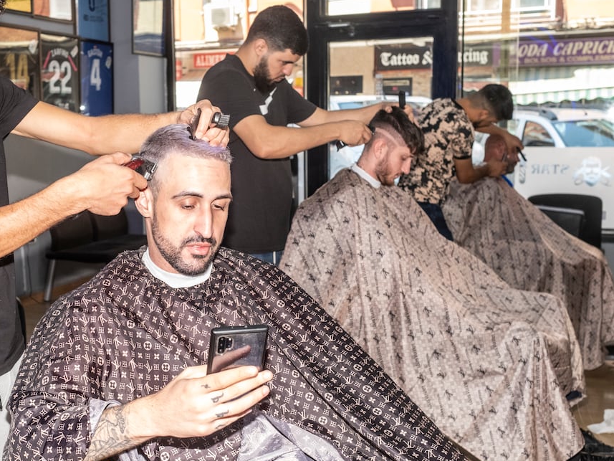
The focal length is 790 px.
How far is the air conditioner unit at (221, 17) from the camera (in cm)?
659.4
